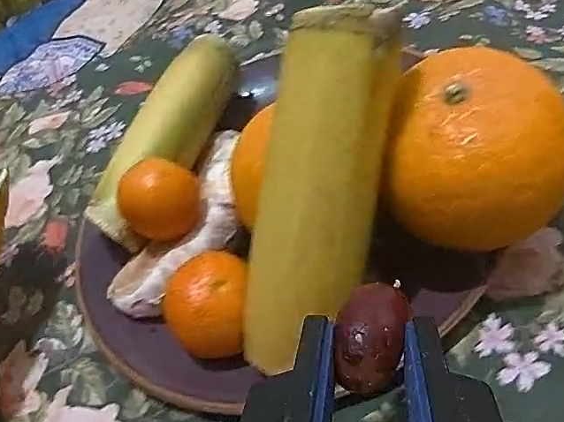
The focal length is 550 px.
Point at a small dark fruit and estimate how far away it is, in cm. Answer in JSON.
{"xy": [370, 325], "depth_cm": 11.9}
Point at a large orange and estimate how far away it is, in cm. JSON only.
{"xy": [483, 141], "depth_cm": 14.7}
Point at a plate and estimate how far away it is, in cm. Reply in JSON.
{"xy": [445, 285], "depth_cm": 18.1}
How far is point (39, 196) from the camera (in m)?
0.271
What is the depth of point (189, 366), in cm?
18.4
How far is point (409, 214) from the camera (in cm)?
16.2
